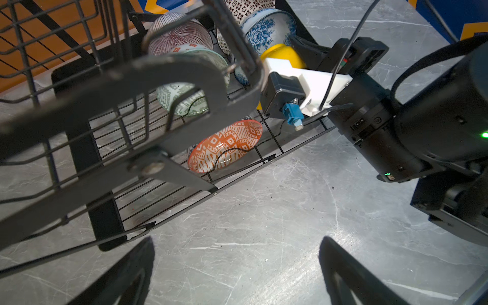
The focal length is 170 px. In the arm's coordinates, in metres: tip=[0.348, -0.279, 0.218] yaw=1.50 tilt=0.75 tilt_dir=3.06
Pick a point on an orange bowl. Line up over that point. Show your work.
Orange bowl: at (241, 135)
Spot straight below the gripper: (235, 217)
Gap right in the picture: about 0.010 m
Gap up in the picture: about 0.124 m
Picture right, in the arm's axes = (cos(yaw), sin(yaw)) = (cos(1.50), sin(1.50)) = (0.071, 0.997)
Picture up, in the arm's axes = (-sin(yaw), cos(yaw)) = (-0.997, 0.071)
Move = gap right * picture right + gap up * picture up = 0.010 * (0.071, 0.997) + 0.124 * (-0.997, 0.071) = (-0.123, 0.019) m
Goal = tip + move = (0.348, -0.279) + (-0.123, 0.019) = (0.225, -0.260) m
Length of the move = sqrt((-0.123)^2 + 0.019^2) = 0.124 m
Lined up before the move (within 0.02 m)? 0.124 >= 0.02, so no
